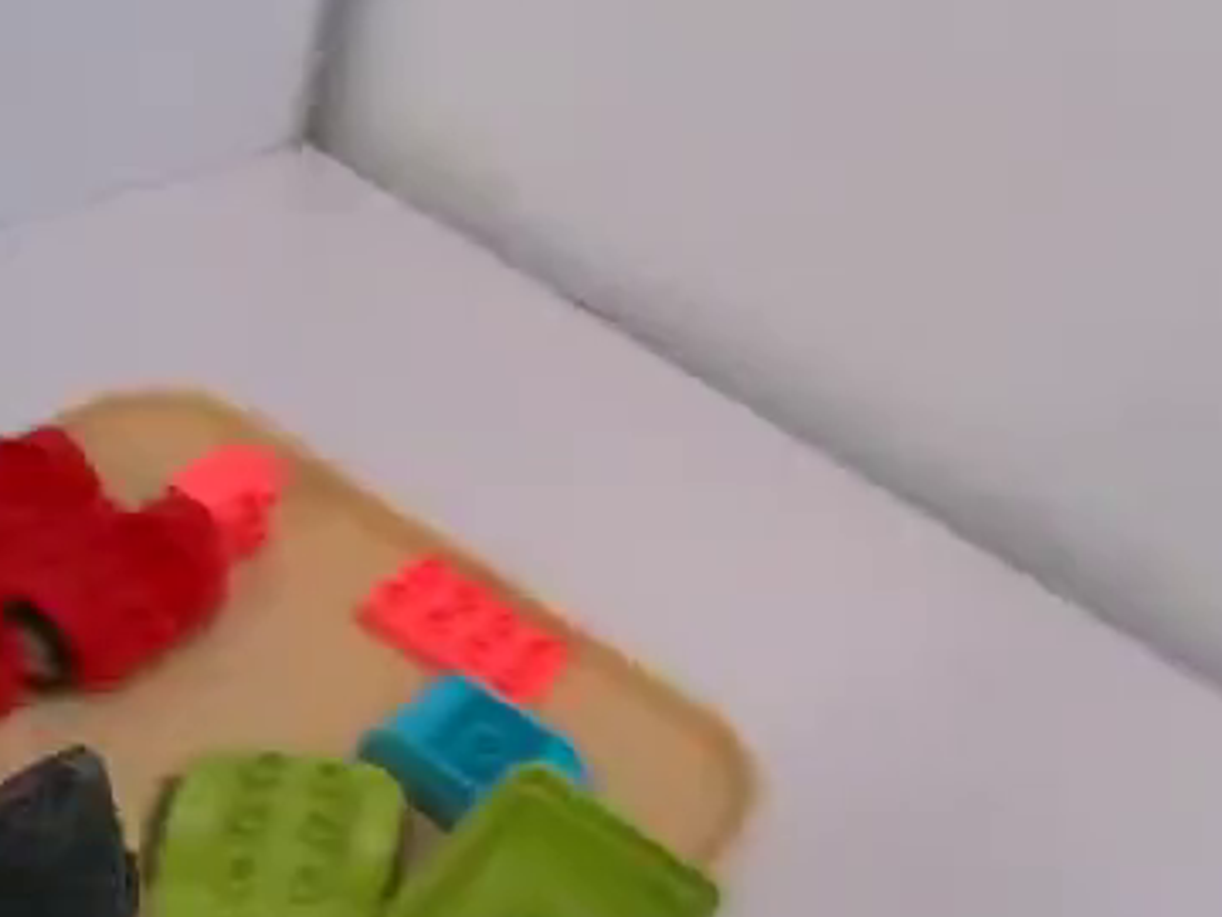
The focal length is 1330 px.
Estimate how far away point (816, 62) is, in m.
0.577
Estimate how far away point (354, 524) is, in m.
0.464
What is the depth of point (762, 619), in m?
0.499
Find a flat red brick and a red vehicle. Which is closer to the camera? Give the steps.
Flat red brick: at (459, 623), depth ≈ 43.2 cm
Red vehicle: at (28, 545), depth ≈ 37.7 cm
Compare the depths: 37.7 < 43.2
Answer: red vehicle
